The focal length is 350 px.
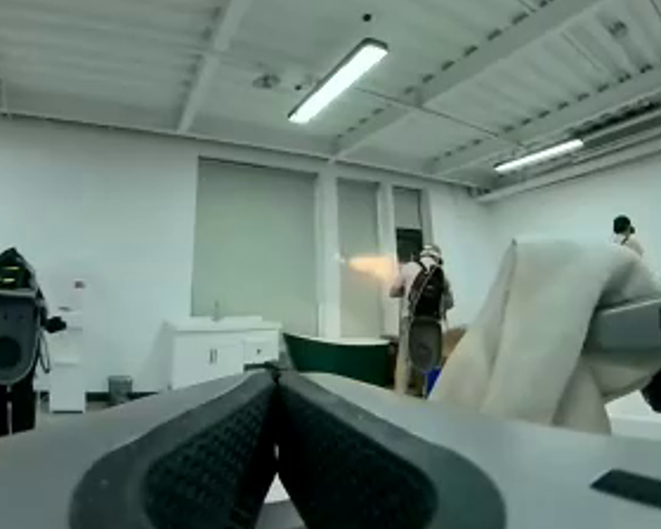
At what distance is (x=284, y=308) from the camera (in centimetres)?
427.2

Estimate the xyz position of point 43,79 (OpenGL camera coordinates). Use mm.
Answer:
(-2606, 1628, -2311)

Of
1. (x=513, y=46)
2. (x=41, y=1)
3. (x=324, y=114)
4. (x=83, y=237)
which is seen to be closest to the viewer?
(x=41, y=1)

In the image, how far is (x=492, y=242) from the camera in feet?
19.936

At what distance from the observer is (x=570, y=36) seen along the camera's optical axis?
236.6cm

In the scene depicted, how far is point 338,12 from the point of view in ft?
6.886

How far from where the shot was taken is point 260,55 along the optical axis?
2.516m

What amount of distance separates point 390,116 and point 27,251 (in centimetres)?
392.1

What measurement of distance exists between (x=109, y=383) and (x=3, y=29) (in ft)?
10.625

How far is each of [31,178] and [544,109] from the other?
562.7cm

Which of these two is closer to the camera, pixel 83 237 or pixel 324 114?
pixel 83 237

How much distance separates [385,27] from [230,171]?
7.778 feet

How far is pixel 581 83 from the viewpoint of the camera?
10.191 ft

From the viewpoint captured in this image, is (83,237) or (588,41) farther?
(83,237)

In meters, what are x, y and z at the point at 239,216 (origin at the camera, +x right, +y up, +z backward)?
(-1.036, 0.544, -3.953)

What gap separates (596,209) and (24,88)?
7163mm

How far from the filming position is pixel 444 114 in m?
3.625

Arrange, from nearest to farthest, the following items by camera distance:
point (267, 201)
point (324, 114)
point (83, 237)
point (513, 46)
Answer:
1. point (513, 46)
2. point (83, 237)
3. point (324, 114)
4. point (267, 201)

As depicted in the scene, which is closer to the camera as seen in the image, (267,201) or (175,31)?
(175,31)

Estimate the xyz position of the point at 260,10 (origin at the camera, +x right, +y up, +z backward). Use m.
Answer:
(-0.431, 1.716, -1.995)

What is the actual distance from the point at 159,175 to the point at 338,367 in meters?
2.791

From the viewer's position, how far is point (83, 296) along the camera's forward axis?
274.7 cm

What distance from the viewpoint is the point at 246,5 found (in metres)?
1.718
